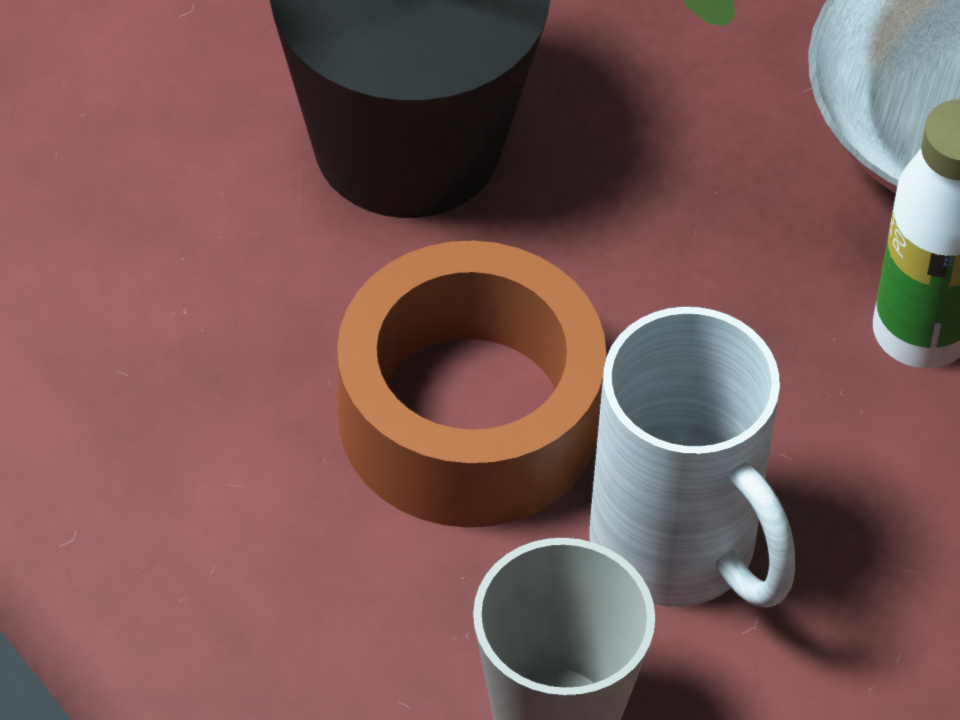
**Estimate the distance that separates the cup seen at <562, 631> and the mug seen at <690, 490>. I need it in centimeters. Round it. Don't use digits.**
Eight centimetres

**I need to know if the mug seen at <690, 490> is closer than 70 centimetres to the camera.**
Nope

**Find the depth of the cup seen at <562, 631>. I need it in centimeters. Round it. Don't use digits.**
One hundred fifty-six centimetres

**If I'm looking through this camera, how far away is pixel <716, 386>? I need it in centimeters. Round it. Don't use digits.**
One hundred fifty-eight centimetres

**What's the camera's distance to pixel <789, 117>? I need it in centimeters. Round it. Don't use digits.**
One hundred seventy-four centimetres

**What's the length of the vector from pixel <455, 266> to pixel <913, 280>? I need it in centimeters. Round it. Don't use digits.**
Eighteen centimetres

**what is distance of pixel <543, 2> to the camera
I need it in centimeters. Round it. Don't use digits.**
One hundred sixty-four centimetres

**At what distance from the camera does pixel <627, 539> appear? I need it in centimeters. Round it. Don't use digits.**
One hundred fifty-seven centimetres

